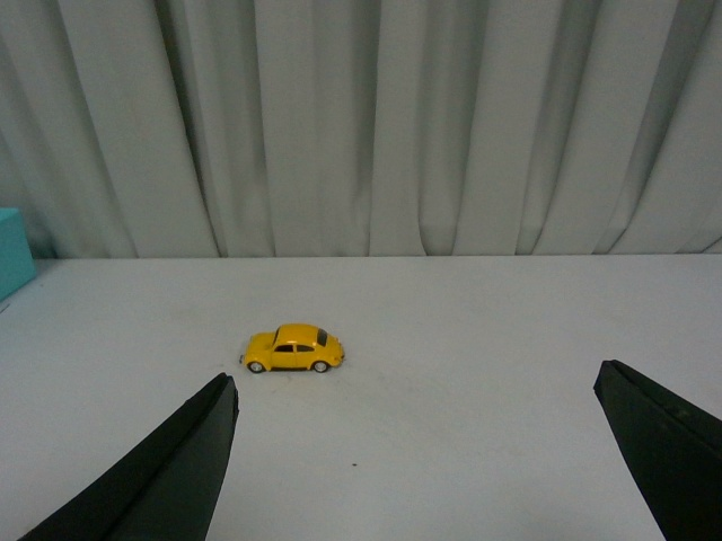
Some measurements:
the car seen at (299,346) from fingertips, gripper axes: left: 69 millimeters, then down: 211 millimeters, then forward: 270 millimeters
